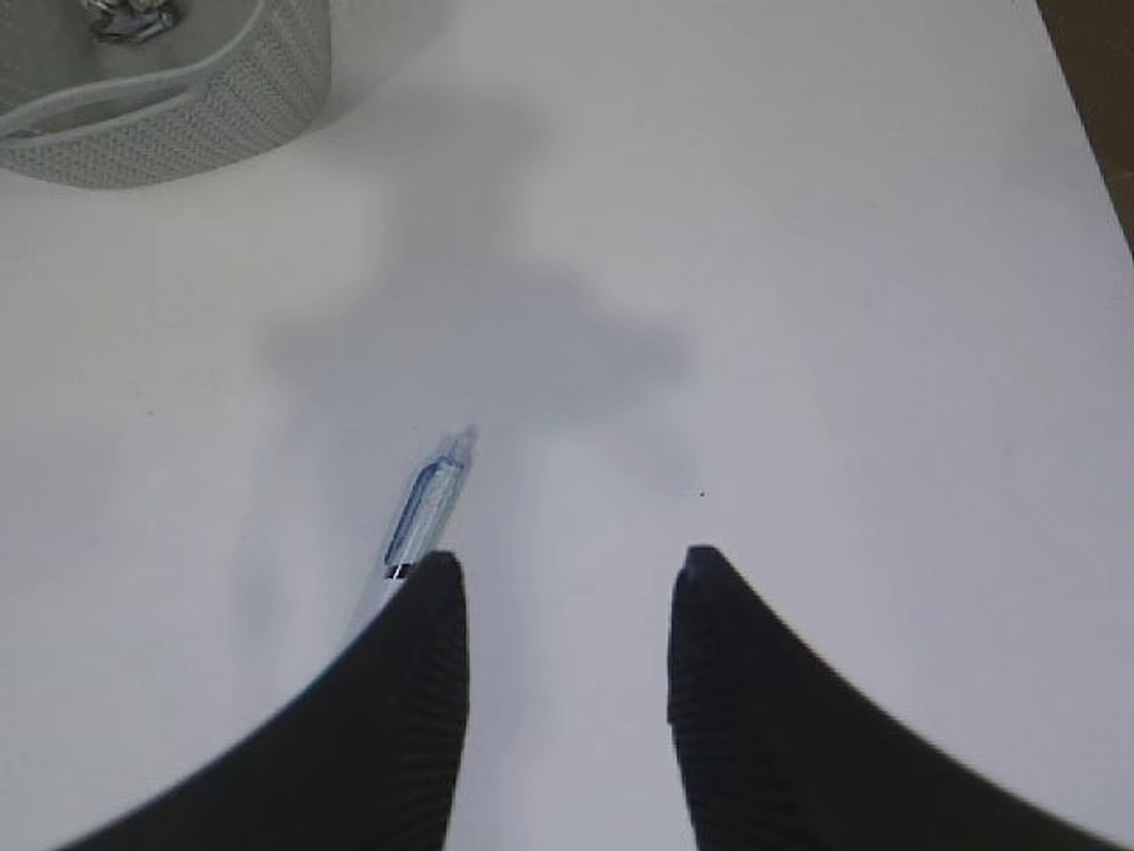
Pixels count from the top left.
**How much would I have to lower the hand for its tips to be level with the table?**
23.2 cm.

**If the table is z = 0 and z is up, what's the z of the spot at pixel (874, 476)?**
0.0 cm.

